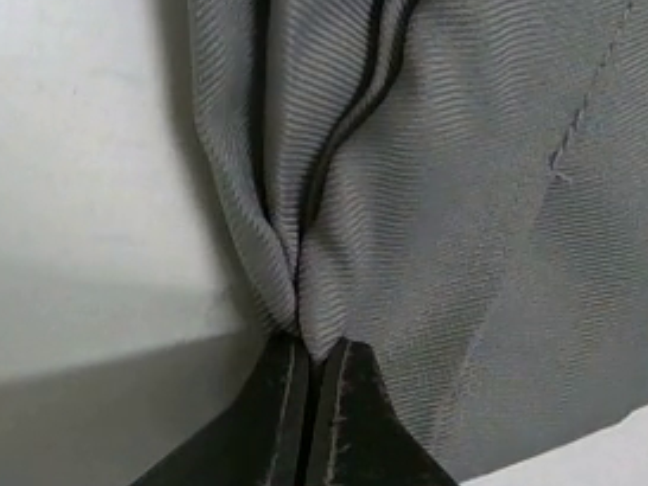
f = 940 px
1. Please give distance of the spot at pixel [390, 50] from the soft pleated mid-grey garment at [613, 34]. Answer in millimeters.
55 mm
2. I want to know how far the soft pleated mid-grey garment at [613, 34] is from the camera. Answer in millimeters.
173 mm
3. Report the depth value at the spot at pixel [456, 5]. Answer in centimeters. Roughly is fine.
14 cm
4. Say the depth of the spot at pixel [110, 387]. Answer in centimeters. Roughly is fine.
13 cm
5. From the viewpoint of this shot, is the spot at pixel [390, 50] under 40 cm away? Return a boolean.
true
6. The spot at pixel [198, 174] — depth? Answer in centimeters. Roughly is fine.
13 cm
